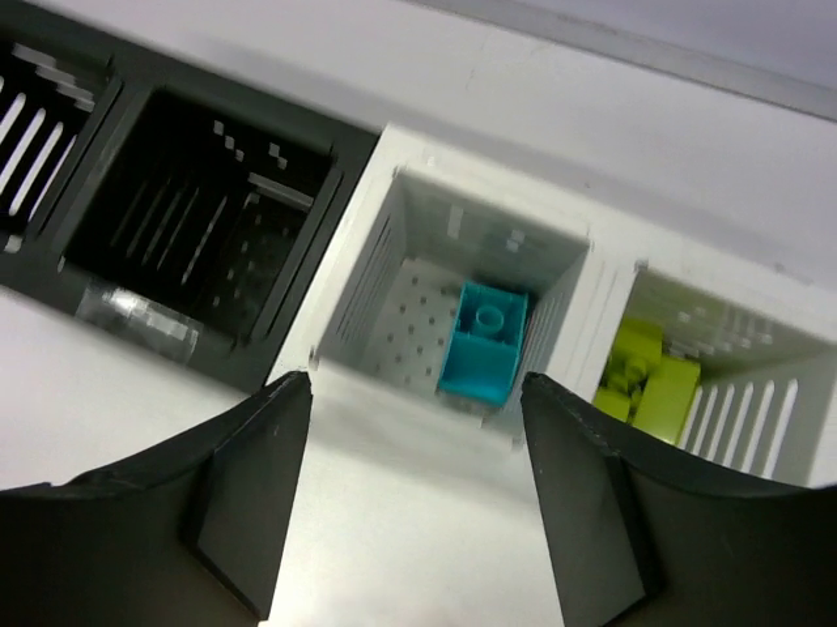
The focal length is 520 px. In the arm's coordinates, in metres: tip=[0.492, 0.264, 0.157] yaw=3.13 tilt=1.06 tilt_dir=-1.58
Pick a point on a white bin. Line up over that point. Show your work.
White bin: pixel (440, 216)
Where the gripper would land: (414, 387)
Error right in the image ≈ 0.010 m
Error up in the image ≈ 0.071 m
Image right, in the arm's axes = (cos(yaw), sin(yaw)) = (cos(3.13), sin(3.13)) = (-1.000, 0.012)
Image up, in the arm's axes = (-sin(yaw), cos(yaw)) = (-0.012, -1.000)
Move = error right × image right + error up × image up = 0.010 × (-1.000, 0.012) + 0.071 × (-0.012, -1.000) = (-0.011, -0.071) m
Goal = tip + move = (0.492, 0.264) + (-0.011, -0.071) = (0.481, 0.193) m
Distance to move = √((-0.011)² + (-0.071)²) = 0.072 m
Lined up already (within 0.02 m)? 0.072 ≥ 0.02, so no
